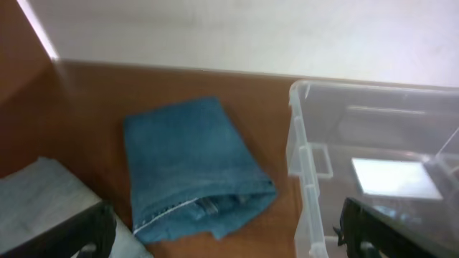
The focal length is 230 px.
At what distance from the camera does the blue jeans at (x=203, y=189) appear? approximately 31.1 centimetres
How far to the left or right of where the gripper is pointing is the blue jeans at (x=203, y=189)? left: 3.6 centimetres
